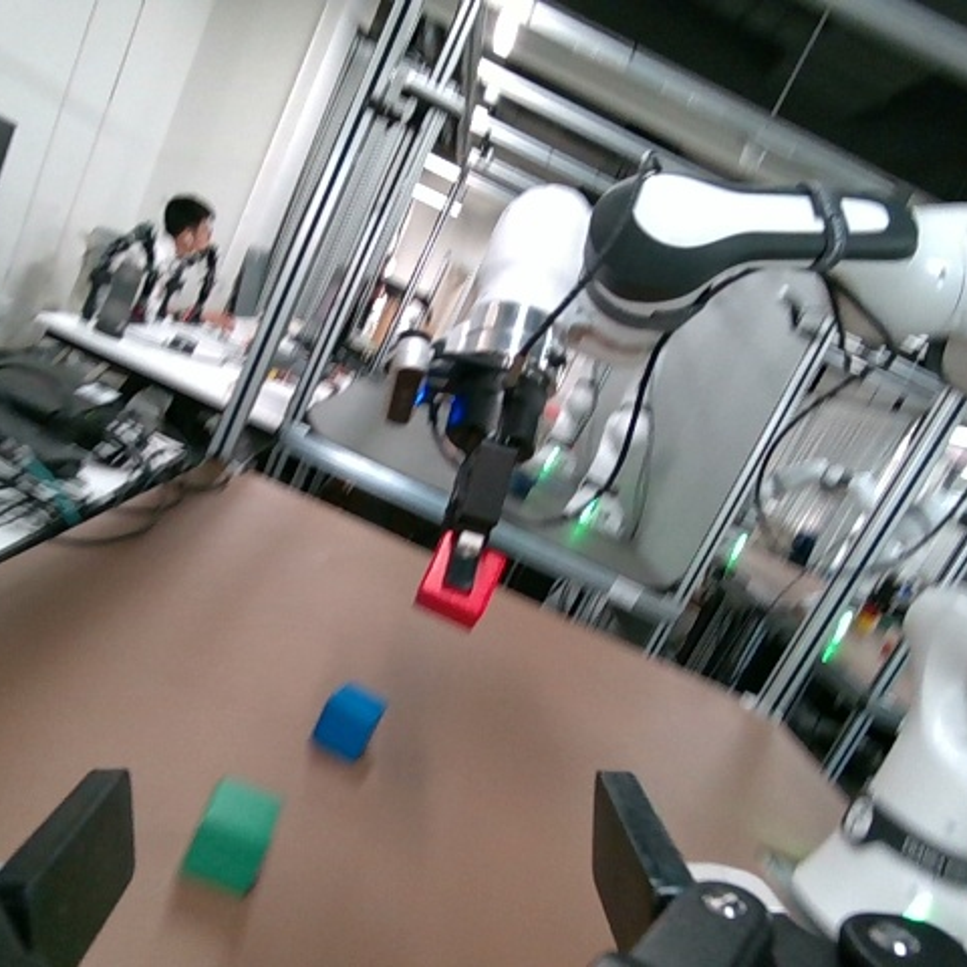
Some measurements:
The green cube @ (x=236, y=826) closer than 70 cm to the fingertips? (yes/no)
yes
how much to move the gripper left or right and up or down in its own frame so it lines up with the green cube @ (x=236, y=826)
left 11.0 cm, down 19.2 cm
